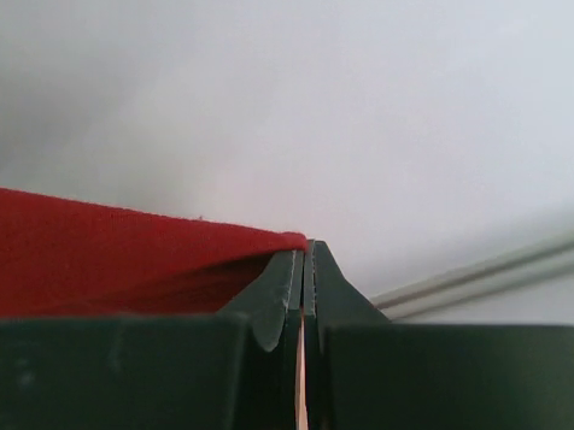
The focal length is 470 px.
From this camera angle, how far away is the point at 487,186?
36.8cm

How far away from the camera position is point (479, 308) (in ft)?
1.61

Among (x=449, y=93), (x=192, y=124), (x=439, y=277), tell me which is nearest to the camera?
(x=449, y=93)

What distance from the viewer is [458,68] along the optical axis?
0.28 m

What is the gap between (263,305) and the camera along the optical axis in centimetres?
9.1

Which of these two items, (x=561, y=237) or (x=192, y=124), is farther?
(x=561, y=237)

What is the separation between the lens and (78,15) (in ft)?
0.93

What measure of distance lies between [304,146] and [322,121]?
0.103ft

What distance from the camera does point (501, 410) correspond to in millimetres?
31

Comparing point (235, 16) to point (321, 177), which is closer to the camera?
point (235, 16)

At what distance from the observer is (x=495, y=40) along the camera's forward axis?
0.26m

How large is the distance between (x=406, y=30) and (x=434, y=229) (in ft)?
0.71

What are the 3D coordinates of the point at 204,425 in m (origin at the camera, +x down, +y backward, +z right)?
(0.014, -0.032, -0.005)

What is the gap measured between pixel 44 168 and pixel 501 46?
377 millimetres

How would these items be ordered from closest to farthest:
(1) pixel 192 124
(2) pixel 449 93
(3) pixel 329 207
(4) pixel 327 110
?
(2) pixel 449 93, (4) pixel 327 110, (1) pixel 192 124, (3) pixel 329 207

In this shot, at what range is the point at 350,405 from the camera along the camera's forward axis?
0.104ft

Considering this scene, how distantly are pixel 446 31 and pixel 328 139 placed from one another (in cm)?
11.7

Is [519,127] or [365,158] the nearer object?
[519,127]

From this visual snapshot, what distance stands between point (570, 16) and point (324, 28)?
136 millimetres

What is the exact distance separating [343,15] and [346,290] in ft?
0.68

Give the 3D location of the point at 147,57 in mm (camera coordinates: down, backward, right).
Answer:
(-101, -303, -89)

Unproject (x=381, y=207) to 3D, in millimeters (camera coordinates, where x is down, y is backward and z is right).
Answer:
(-6, -412, 83)

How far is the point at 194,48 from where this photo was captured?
0.29 metres
